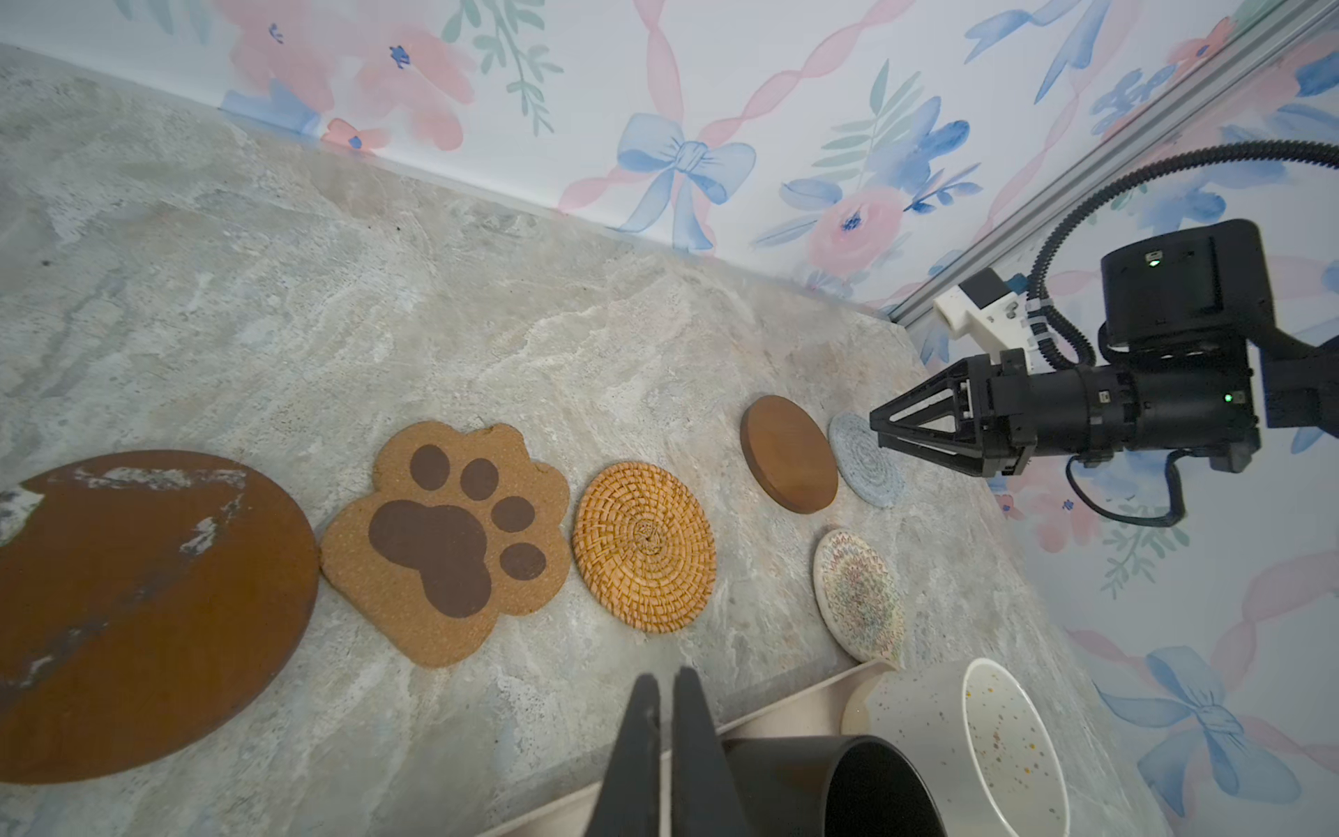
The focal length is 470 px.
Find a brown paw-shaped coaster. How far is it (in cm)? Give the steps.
Position in the image: (448, 550)
Opposite edges: (377, 458), (529, 612)
Apparent size = sqrt((529 - 377)^2 + (612 - 458)^2) = 216 px
True size: about 10.8 cm
Distance from the camera = focal length * true size / apparent size = 470 * 10.8 / 216 = 23.5 cm
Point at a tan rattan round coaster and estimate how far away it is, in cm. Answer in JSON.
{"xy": [644, 545], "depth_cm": 30.4}
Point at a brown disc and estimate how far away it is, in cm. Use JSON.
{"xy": [160, 562], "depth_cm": 18.1}
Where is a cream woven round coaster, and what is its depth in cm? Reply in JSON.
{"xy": [858, 597], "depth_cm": 39.1}
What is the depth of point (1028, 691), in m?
0.474
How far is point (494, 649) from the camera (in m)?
0.238
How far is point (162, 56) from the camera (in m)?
0.282
